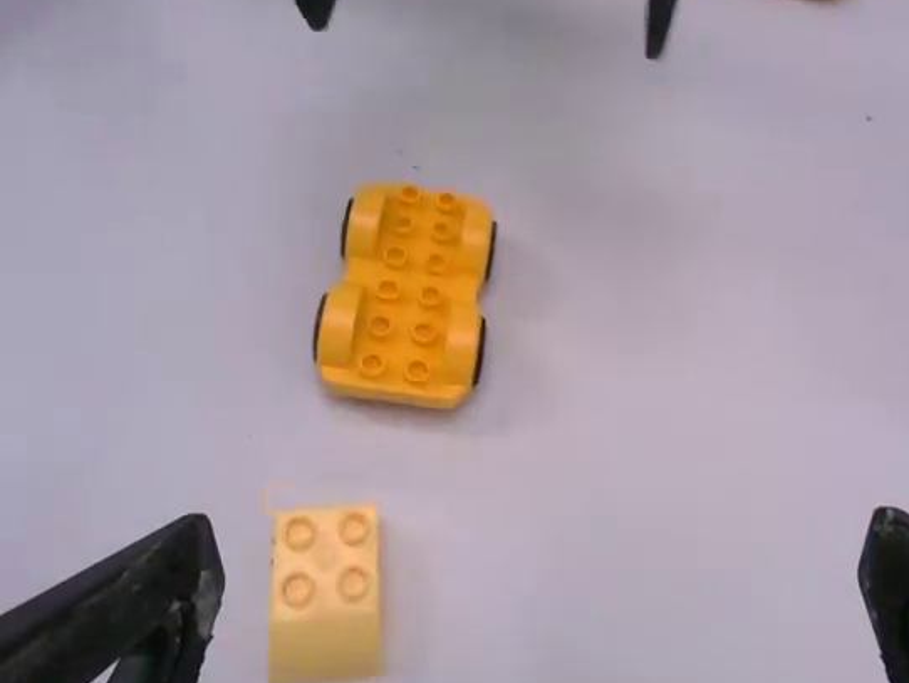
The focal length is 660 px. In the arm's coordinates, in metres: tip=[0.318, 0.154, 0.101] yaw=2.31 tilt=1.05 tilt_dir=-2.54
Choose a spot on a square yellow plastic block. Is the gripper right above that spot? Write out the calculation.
Square yellow plastic block: pixel (326, 556)
Going straight down, the gripper lands at: (447, 655)
Offset right in the image ≈ -0.041 m
Offset up in the image ≈ 0.024 m
Image right, in the arm's axes = (cos(yaw), sin(yaw)) = (cos(2.31), sin(2.31)) = (-0.674, 0.739)
Image up, in the arm's axes = (-sin(yaw), cos(yaw)) = (-0.739, -0.674)
Move = offset right × image right + offset up × image up = -0.041 × (-0.674, 0.739) + 0.024 × (-0.739, -0.674) = (0.010, -0.046) m
Target = tip + move = (0.318, 0.154) + (0.010, -0.046) = (0.328, 0.108) m
Length of the move = √(0.010² + (-0.046)²) = 0.047 m
Lined up (within 0.02 m)? 0.047 ≥ 0.02, so no
